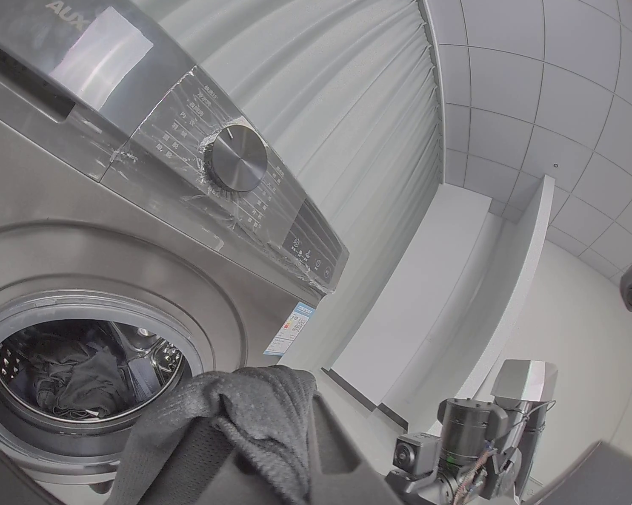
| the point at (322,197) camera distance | 1.12 m |
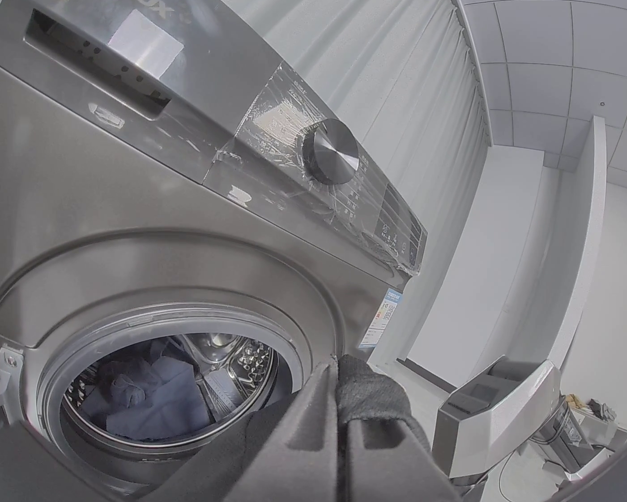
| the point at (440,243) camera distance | 1.91 m |
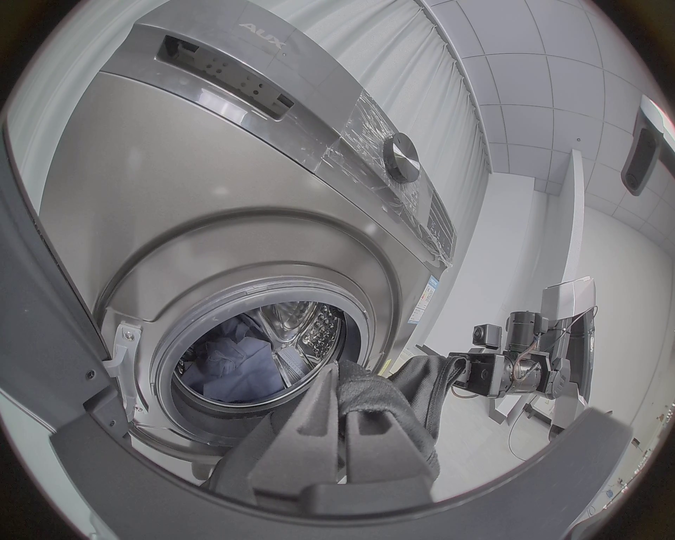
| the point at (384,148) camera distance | 0.17 m |
